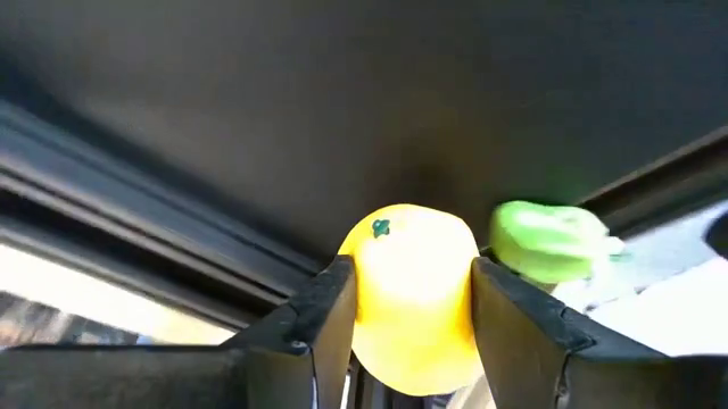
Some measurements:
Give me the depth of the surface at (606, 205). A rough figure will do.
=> 0.14 m
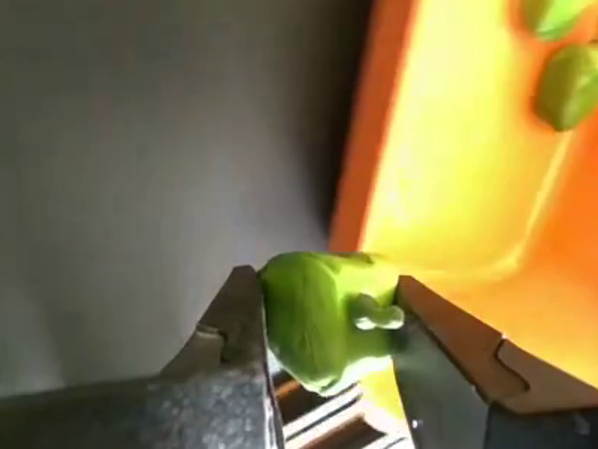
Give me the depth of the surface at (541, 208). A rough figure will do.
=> 0.25 m
